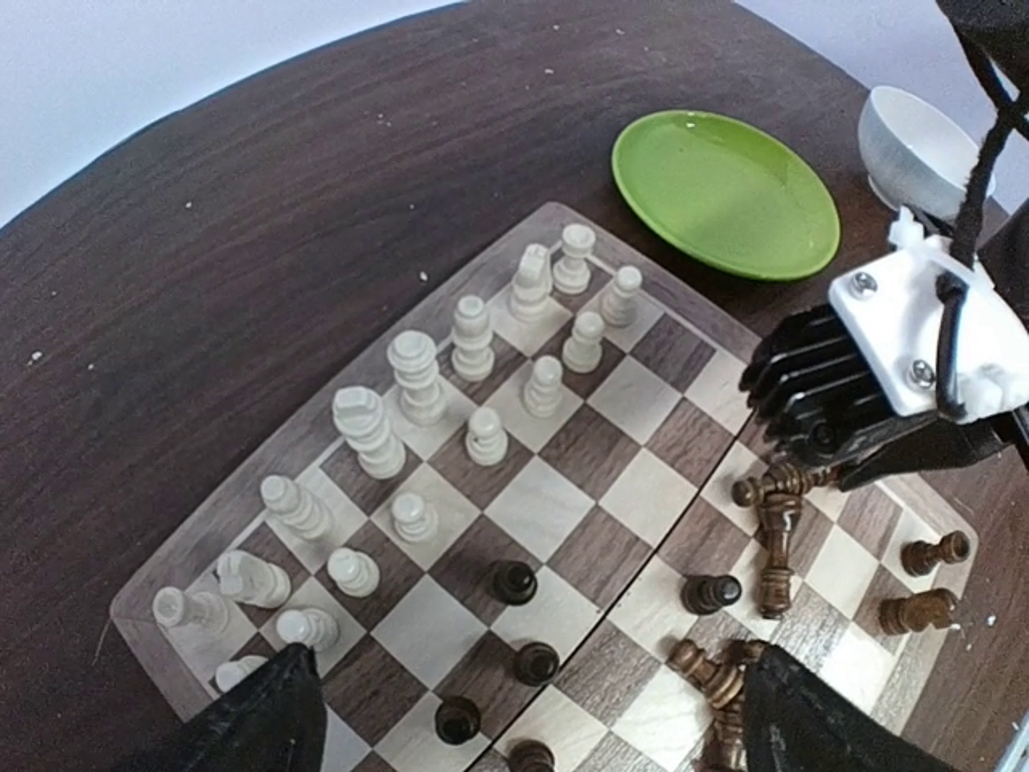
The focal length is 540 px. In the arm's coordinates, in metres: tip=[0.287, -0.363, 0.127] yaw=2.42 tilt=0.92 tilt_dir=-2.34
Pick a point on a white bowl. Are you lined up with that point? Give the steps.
White bowl: at (912, 156)
Where the gripper would land, going straight down: (517, 676)
Error right in the picture ~ 0.252 m
Error up in the picture ~ 0.278 m
Picture right, in the arm's axes = (cos(yaw), sin(yaw)) = (cos(2.42), sin(2.42)) = (-0.751, 0.661)
Picture up, in the arm's axes = (-sin(yaw), cos(yaw)) = (-0.661, -0.751)
Move = error right * picture right + error up * picture up = 0.252 * (-0.751, 0.661) + 0.278 * (-0.661, -0.751) = (-0.373, -0.042) m
New position = tip + move = (0.287, -0.363) + (-0.373, -0.042) = (-0.086, -0.405) m
Distance to move = sqrt((-0.373)**2 + (-0.042)**2) = 0.375 m
Lined up (within 0.02 m)? 0.375 >= 0.02, so no
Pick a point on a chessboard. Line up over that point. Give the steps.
Chessboard: at (605, 494)
Where the gripper would land, going straight down: (517, 676)
Error right in the picture ~ 0.032 m
Error up in the picture ~ 0.068 m
Picture right, in the arm's axes = (cos(yaw), sin(yaw)) = (cos(2.42), sin(2.42)) = (-0.751, 0.661)
Picture up, in the arm's axes = (-sin(yaw), cos(yaw)) = (-0.661, -0.751)
Move = error right * picture right + error up * picture up = 0.032 * (-0.751, 0.661) + 0.068 * (-0.661, -0.751) = (-0.069, -0.030) m
New position = tip + move = (0.287, -0.363) + (-0.069, -0.030) = (0.218, -0.393) m
Distance to move = sqrt((-0.069)**2 + (-0.030)**2) = 0.075 m
Already lined up (within 0.02 m)? 0.075 >= 0.02, so no
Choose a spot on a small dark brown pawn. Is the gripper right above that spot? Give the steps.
Small dark brown pawn: at (537, 663)
Where the gripper would land, going straight down: (517, 676)
Error right in the picture ~ 0.007 m
Error up in the picture ~ 0.005 m
Picture right, in the arm's axes = (cos(yaw), sin(yaw)) = (cos(2.42), sin(2.42)) = (-0.751, 0.661)
Picture up, in the arm's axes = (-sin(yaw), cos(yaw)) = (-0.661, -0.751)
Move = error right * picture right + error up * picture up = 0.007 * (-0.751, 0.661) + 0.005 * (-0.661, -0.751) = (-0.009, 0.001) m
New position = tip + move = (0.287, -0.363) + (-0.009, 0.001) = (0.278, -0.362) m
Distance to move = sqrt((-0.009)**2 + 0.001**2) = 0.009 m
Lined up (within 0.02 m)? 0.009 < 0.02, so yes
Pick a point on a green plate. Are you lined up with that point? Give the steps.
Green plate: at (719, 188)
Where the gripper would land, going straight down: (517, 676)
Error right in the picture ~ 0.121 m
Error up in the picture ~ 0.268 m
Picture right, in the arm's axes = (cos(yaw), sin(yaw)) = (cos(2.42), sin(2.42)) = (-0.751, 0.661)
Picture up, in the arm's axes = (-sin(yaw), cos(yaw)) = (-0.661, -0.751)
Move = error right * picture right + error up * picture up = 0.121 * (-0.751, 0.661) + 0.268 * (-0.661, -0.751) = (-0.268, -0.121) m
New position = tip + move = (0.287, -0.363) + (-0.268, -0.121) = (0.019, -0.484) m
Distance to move = sqrt((-0.268)**2 + (-0.121)**2) = 0.294 m
Lined up (within 0.02 m)? 0.294 >= 0.02, so no
